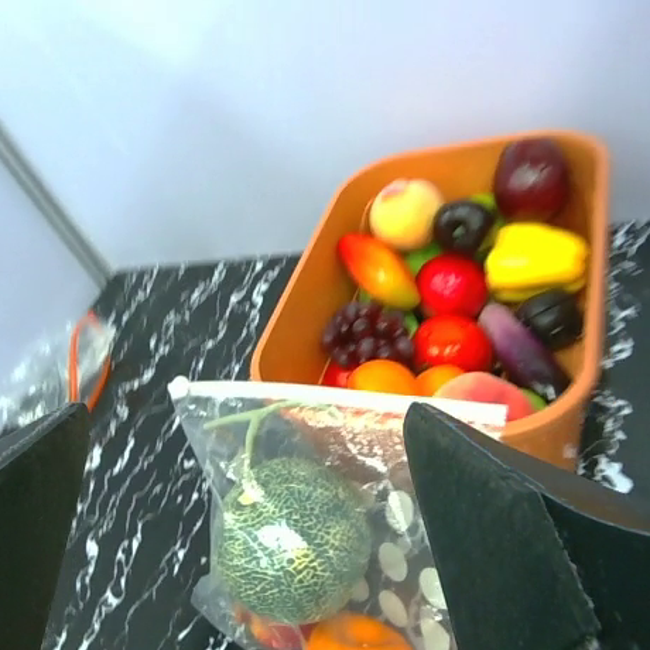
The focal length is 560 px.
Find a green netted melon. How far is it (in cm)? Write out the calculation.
Location: (291, 554)
Endpoints: (271, 617), (315, 463)
Span in pixels = sqrt((315 - 271)^2 + (617 - 463)^2) = 160 px
True span: about 11.3 cm
Distance from the camera = focal length * true span / span in pixels = 560 * 11.3 / 160 = 39.5 cm
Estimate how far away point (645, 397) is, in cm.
51.0
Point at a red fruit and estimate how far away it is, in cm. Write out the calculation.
Location: (451, 283)
Endpoints: (417, 284), (486, 286)
Span in pixels = sqrt((486 - 417)^2 + (286 - 284)^2) = 69 px
True span: about 7.1 cm
Distance from the camera = focal length * true span / span in pixels = 560 * 7.1 / 69 = 57.6 cm
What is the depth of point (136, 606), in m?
0.582
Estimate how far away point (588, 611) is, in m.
0.069
